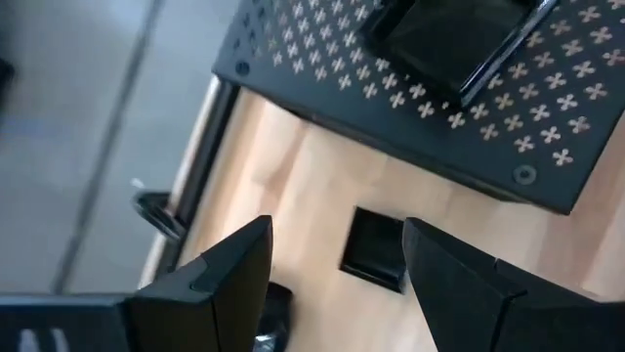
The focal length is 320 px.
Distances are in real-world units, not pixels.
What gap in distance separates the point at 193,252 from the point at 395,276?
0.237 m

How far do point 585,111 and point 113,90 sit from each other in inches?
78.36

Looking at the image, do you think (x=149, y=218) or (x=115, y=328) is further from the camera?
(x=149, y=218)

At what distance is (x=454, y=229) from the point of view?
28.1 cm

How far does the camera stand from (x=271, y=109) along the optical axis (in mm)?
354

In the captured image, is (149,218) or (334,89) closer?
(334,89)

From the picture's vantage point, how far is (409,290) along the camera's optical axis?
290 millimetres

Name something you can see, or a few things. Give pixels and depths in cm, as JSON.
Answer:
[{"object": "small glossy black square plate", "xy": [374, 251], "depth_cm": 29.5}]

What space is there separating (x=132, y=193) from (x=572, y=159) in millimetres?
1754

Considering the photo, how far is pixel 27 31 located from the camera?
76.98 inches

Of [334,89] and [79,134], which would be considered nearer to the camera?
[334,89]

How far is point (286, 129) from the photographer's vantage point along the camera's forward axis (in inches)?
13.61

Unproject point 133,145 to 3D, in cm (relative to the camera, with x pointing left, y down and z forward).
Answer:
(91.5, -17.0, 158.5)

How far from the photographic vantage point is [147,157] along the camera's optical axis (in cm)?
154.2

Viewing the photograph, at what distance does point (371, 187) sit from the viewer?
309 millimetres

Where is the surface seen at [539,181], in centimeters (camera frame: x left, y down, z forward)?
(-10.4, 0.1, 14.5)

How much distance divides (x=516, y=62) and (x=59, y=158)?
2.270m

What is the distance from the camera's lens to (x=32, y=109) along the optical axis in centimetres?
190.7
